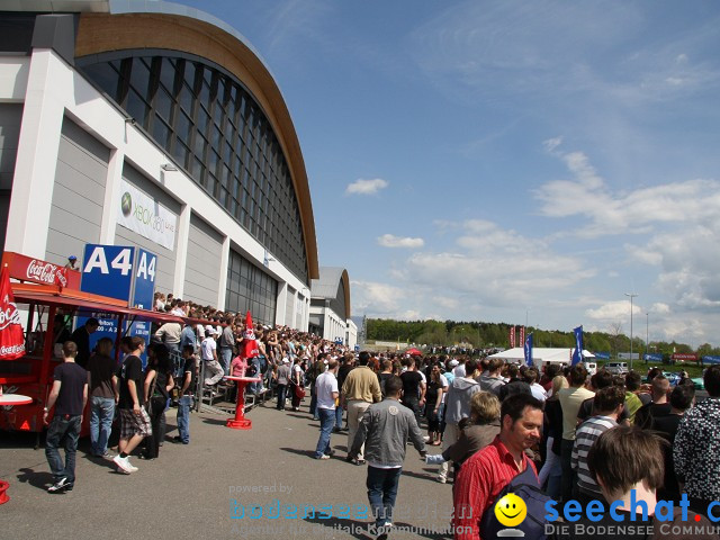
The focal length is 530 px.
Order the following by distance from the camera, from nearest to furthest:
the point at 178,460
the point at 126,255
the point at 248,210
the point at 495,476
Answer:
the point at 495,476 < the point at 178,460 < the point at 126,255 < the point at 248,210

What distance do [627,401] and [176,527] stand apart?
227 inches

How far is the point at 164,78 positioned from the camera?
1908cm

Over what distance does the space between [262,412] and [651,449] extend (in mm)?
13790

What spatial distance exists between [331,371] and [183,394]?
10.2 ft

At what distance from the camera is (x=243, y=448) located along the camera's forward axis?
9.78m

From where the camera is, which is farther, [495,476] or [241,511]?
[241,511]

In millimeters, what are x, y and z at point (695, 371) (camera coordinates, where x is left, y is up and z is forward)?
(-40919, -12420, 65411)

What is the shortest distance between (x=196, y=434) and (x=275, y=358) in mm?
7294

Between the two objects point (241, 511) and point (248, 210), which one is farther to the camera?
point (248, 210)

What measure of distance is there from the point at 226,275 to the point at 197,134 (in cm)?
706

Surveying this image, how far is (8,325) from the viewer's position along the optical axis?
5943 mm

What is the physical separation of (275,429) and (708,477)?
9845 millimetres

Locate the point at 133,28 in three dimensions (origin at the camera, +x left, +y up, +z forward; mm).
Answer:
(6738, 7165, 15635)

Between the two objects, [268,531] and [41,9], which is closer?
[268,531]

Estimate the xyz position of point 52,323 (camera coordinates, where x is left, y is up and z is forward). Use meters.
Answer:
(4.89, -0.85, 8.35)

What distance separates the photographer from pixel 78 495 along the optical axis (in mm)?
6247

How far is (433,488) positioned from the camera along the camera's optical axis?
313 inches

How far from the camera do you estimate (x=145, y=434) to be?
7.68m

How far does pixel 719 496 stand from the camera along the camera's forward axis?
3.99 meters

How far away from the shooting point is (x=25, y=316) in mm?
11019

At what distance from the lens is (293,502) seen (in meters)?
6.77

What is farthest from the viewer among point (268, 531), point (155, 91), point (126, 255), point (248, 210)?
point (248, 210)
